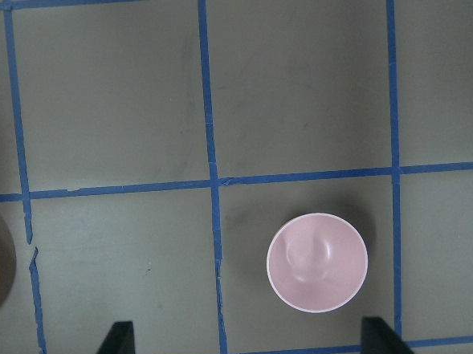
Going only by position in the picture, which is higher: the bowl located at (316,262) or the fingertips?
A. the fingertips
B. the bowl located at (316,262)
B
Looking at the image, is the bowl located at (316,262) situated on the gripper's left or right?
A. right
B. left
A
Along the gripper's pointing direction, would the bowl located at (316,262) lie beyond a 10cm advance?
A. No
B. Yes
B
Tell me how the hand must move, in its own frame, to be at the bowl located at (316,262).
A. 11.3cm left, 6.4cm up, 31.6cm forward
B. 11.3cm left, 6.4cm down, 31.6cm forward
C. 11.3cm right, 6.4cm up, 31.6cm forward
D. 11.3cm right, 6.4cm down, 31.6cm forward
D
